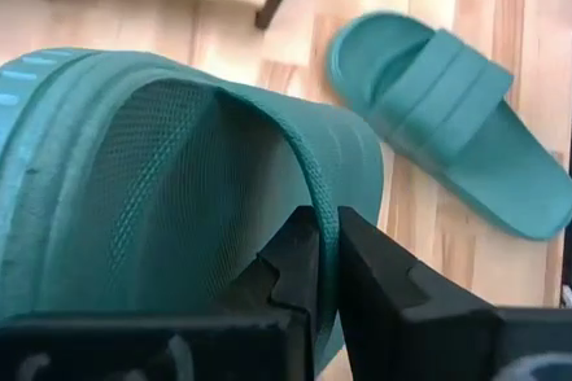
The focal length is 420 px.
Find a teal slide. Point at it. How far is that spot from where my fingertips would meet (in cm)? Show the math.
Where the fingertips would meet: pixel (322, 225), depth ≈ 11.0 cm
Teal slide: pixel (426, 88), depth ≈ 32.5 cm
Forward = object depth - fingertip depth = 32.5 - 11.0 = 21.5 cm
Right of the fingertips ≈ 10.0 cm
Down from the fingertips ≈ -6.8 cm
Total distance = sqrt(forward^2 + right^2 + down^2) = sqrt(21.5^2 + 10.0^2 + (-6.8)^2) = 24.7 cm
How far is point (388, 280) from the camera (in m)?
0.067
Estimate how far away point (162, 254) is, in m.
0.110
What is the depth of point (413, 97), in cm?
32.3
